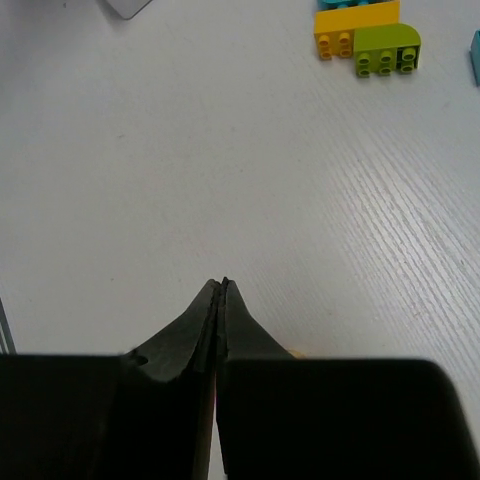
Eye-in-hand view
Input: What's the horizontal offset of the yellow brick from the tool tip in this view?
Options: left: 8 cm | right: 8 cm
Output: right: 8 cm
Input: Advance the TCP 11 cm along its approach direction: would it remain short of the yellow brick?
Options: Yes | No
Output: Yes
